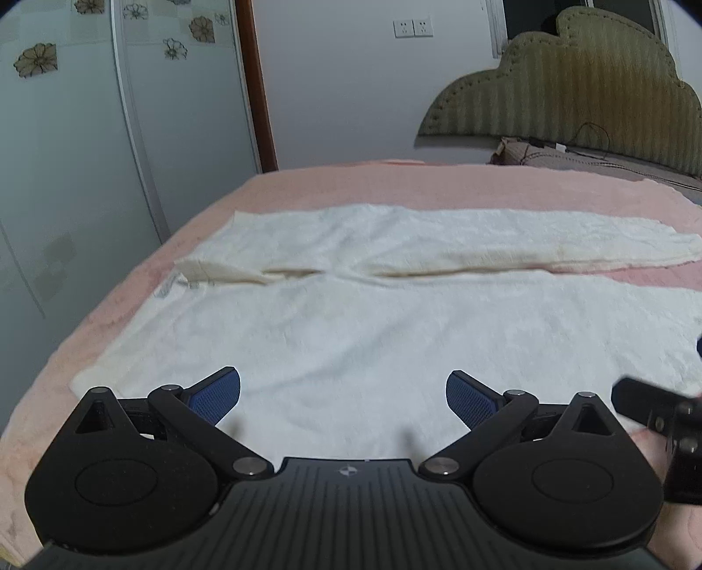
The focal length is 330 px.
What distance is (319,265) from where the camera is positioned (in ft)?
0.975

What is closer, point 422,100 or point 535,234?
point 535,234

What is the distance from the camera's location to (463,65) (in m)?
1.080

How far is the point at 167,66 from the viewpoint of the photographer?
73.7cm

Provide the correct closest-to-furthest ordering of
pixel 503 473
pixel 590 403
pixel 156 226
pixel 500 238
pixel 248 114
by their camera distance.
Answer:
1. pixel 503 473
2. pixel 590 403
3. pixel 500 238
4. pixel 156 226
5. pixel 248 114

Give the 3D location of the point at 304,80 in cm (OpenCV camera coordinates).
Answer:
(-18.8, -98.6, 124.9)

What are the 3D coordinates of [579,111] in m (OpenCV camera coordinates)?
(1.041, -0.826, 1.005)

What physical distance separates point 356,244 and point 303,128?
1303mm

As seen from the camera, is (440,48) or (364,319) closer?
(364,319)

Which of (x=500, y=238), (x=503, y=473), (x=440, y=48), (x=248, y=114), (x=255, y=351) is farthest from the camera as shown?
(x=248, y=114)

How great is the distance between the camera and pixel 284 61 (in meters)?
1.206

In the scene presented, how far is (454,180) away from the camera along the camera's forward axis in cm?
50.5

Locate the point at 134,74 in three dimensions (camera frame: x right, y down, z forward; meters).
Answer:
(-0.598, -0.628, 0.614)

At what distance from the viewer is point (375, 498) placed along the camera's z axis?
0.170 feet

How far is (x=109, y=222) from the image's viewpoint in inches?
25.50

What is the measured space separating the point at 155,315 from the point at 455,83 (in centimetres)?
140.1

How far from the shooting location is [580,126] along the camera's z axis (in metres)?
1.042

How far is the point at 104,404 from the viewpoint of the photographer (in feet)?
0.242

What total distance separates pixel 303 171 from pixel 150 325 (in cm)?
45.2

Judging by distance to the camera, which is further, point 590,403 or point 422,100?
point 422,100

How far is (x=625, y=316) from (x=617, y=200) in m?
0.368

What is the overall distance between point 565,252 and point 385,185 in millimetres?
297

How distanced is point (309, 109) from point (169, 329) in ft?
4.564
